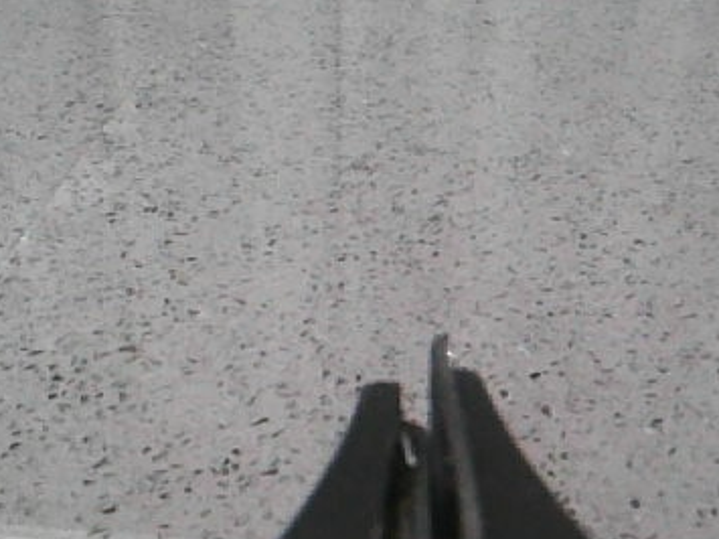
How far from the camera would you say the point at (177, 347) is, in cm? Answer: Its depth is about 23.6 centimetres.
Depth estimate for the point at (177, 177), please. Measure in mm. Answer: The camera is 298 millimetres from the point at (177, 177).
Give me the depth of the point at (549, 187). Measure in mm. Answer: It's about 298 millimetres away.
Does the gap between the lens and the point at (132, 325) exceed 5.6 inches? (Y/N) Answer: Y
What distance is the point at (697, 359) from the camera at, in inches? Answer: Somewhere near 9.3 inches.
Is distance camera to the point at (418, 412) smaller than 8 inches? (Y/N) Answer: Y
